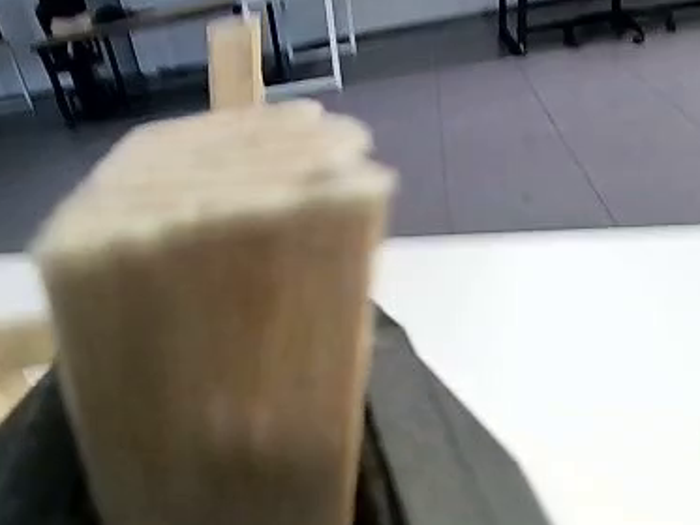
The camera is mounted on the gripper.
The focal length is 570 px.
Let me check the distance from point [526, 486] to point [160, 261]. Measure in centimeters. No need to be exact. Leave out the unit.
5
Let me check the distance from point [479, 439] to point [154, 366]. Measure in centimeters. No need to be exact. Leave out the unit.
4
Say the depth of point [526, 486]. Measure in centimeters. No need to be exact. Leave out the unit.
7
